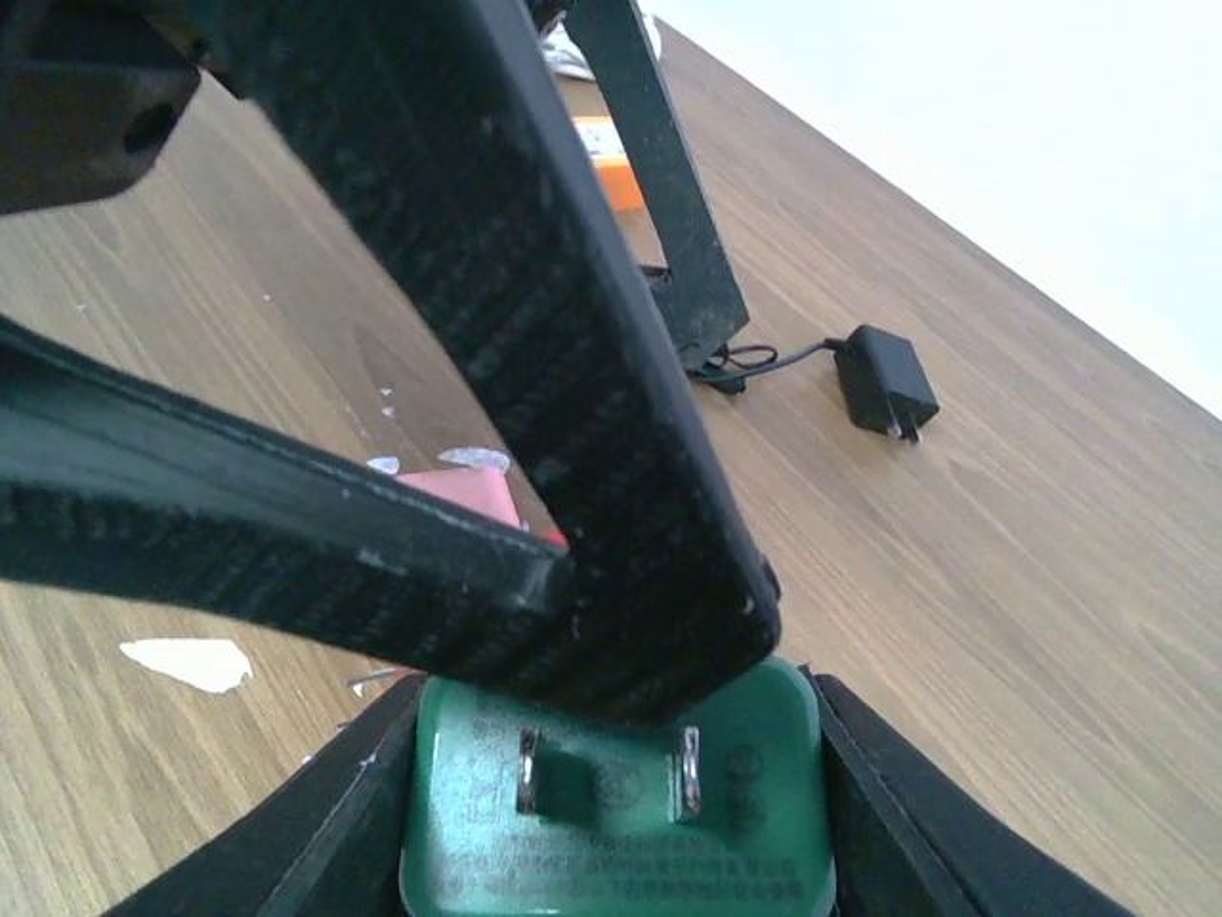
the depth at the black adapter at (888, 392) (m)? Number only.
0.347
What does the black adapter at (888, 392) measure across (m)? Number only.
0.040
Whats the length of the black adapter at (888, 392)
Report lengths in m. Number only.
0.061
